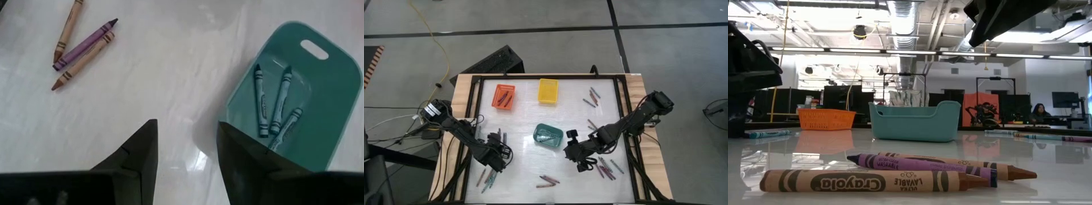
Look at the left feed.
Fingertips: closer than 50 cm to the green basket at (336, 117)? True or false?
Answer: true
